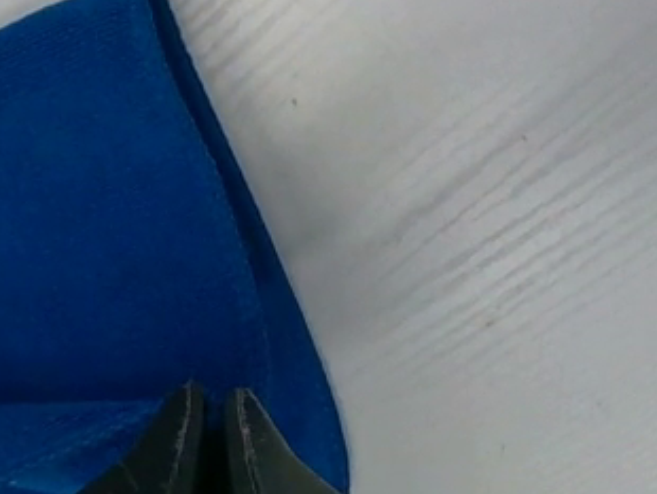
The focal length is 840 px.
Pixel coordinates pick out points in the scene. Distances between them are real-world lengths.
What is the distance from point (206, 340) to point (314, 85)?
66mm

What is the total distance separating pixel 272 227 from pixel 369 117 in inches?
1.36

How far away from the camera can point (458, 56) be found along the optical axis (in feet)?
0.641

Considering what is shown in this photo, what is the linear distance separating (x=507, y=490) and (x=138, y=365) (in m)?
0.100

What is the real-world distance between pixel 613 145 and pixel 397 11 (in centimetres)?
5.7

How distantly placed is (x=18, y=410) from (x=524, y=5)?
157 millimetres

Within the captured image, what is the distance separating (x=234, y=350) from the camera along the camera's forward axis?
20.3 centimetres

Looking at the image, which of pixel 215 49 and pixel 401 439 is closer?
pixel 215 49

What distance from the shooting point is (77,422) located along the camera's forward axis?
20.6 centimetres

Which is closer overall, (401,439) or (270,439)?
(270,439)

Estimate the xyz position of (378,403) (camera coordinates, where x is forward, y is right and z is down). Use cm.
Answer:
(21.3, 1.2, 4.0)

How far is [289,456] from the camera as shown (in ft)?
0.358

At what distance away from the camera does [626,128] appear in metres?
0.199

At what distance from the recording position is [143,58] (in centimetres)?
19.0

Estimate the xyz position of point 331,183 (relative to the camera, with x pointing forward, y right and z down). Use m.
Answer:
(0.201, 0.000, -0.015)

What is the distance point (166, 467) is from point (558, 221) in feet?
0.423

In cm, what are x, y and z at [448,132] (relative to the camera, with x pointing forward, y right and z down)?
(19.9, 2.7, -2.6)

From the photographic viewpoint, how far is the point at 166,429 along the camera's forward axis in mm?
119

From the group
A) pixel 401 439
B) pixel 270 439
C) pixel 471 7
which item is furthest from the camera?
pixel 401 439

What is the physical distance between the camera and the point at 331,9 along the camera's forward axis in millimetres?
193

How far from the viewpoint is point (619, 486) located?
218 millimetres

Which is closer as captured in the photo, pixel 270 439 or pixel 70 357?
pixel 270 439

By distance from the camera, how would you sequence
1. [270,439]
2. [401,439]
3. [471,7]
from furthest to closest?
1. [401,439]
2. [471,7]
3. [270,439]
